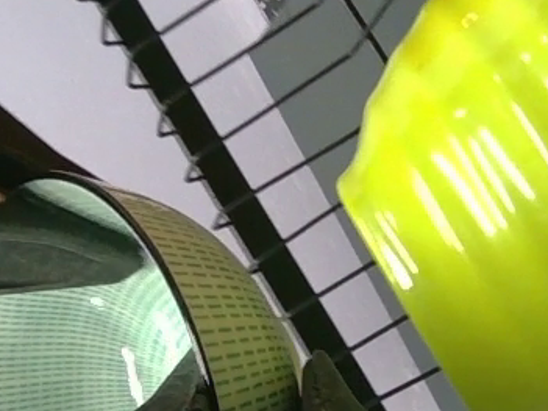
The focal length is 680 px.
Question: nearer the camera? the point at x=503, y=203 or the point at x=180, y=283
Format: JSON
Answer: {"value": "point at x=503, y=203"}

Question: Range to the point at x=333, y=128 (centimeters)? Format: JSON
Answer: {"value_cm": 58.9}

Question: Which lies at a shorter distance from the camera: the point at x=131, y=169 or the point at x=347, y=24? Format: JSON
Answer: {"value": "point at x=347, y=24"}

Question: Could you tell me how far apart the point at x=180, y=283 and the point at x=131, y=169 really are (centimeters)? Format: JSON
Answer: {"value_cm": 54.0}

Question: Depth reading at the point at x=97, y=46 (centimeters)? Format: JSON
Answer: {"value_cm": 65.8}

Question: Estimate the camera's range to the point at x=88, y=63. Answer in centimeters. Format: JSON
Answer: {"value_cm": 65.2}

